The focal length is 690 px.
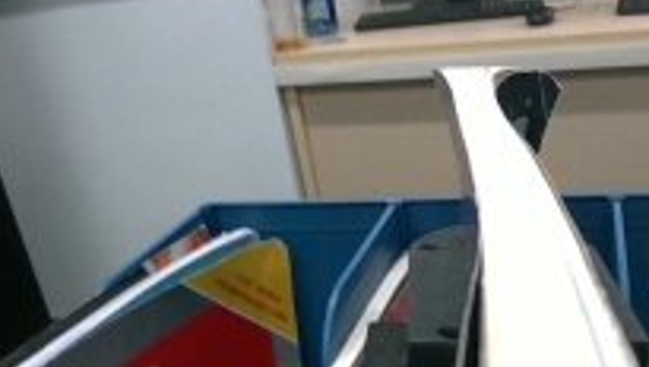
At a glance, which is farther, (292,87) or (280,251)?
(292,87)

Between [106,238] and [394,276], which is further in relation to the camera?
[106,238]

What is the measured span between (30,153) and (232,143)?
522mm

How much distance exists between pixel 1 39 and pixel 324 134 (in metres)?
0.743

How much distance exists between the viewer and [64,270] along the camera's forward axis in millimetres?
1878

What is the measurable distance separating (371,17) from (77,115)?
0.709m

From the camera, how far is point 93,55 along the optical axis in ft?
5.239

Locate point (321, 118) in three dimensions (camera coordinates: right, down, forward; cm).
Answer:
(-0.1, -13.5, 149.5)

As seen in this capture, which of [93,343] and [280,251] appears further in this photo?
[280,251]

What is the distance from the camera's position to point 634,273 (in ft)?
0.783

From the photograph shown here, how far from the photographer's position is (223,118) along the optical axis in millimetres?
1555

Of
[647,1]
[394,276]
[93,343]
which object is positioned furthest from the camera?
[647,1]

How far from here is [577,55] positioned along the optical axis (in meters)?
1.237

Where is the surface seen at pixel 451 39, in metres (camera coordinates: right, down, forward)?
(0.253, -0.284, 1.366)

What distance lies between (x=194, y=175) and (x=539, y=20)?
2.731 feet

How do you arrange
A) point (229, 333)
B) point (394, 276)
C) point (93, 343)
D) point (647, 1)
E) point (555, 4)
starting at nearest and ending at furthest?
point (93, 343) → point (394, 276) → point (229, 333) → point (647, 1) → point (555, 4)

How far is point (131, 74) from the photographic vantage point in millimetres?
1584

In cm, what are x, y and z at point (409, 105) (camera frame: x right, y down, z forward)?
(17.7, -15.7, 140.9)

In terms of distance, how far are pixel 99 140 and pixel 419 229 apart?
152.0 cm

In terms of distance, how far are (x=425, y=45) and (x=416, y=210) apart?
114.8 centimetres

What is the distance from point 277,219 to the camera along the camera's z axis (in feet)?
0.930

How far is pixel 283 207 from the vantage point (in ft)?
0.921

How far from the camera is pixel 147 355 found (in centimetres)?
23.5
